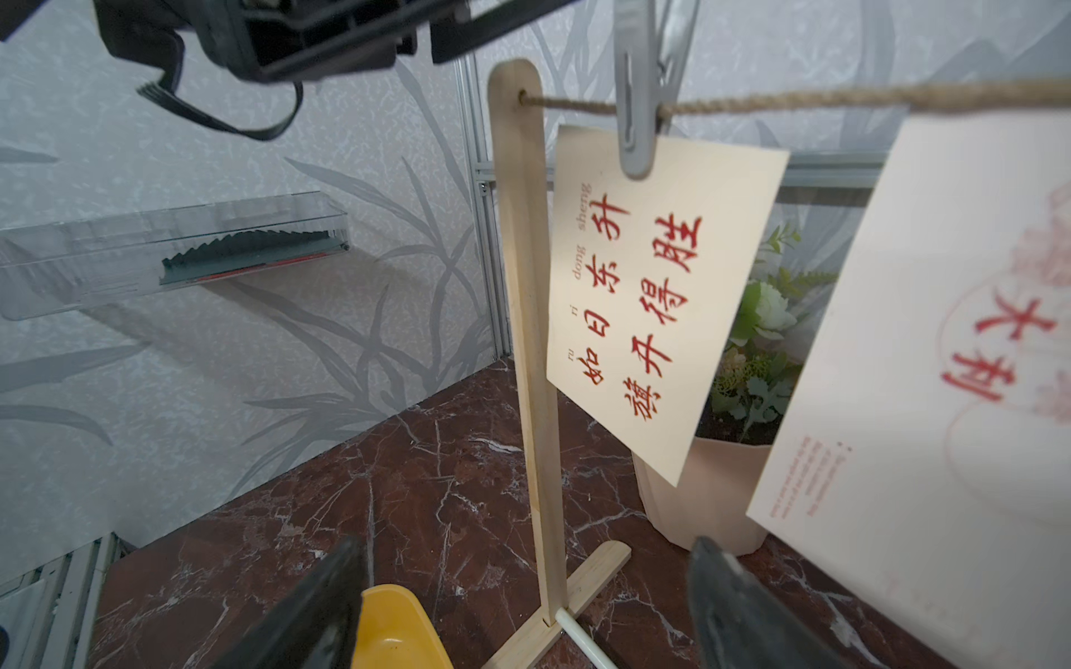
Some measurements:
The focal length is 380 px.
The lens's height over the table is 436 mm.
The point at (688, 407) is 329 mm above the table.
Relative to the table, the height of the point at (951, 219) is 408 mm.
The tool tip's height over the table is 348 mm.
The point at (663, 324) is 362 mm above the table.
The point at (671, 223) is 401 mm above the table.
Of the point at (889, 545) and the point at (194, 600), the point at (889, 545) is higher.
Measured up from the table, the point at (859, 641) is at 0 mm.
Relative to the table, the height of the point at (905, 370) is 369 mm.
